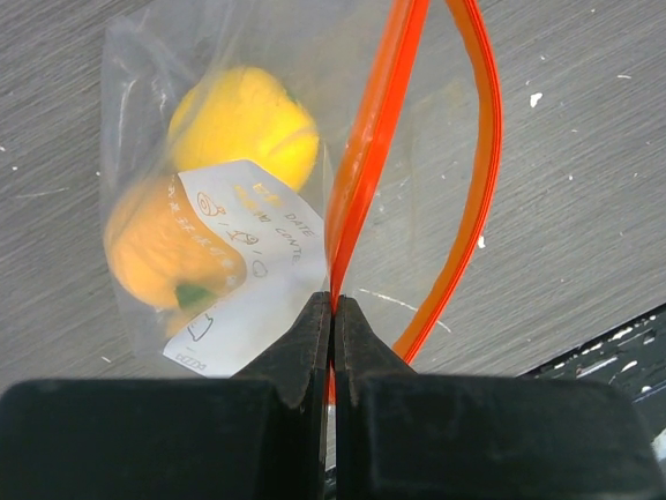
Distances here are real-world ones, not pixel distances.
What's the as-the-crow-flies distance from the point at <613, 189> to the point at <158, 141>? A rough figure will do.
Around 328 mm.
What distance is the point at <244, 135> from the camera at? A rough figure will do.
274 mm.
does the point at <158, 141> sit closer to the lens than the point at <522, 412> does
No
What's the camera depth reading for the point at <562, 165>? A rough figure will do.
The camera is 325 mm from the point at <562, 165>.
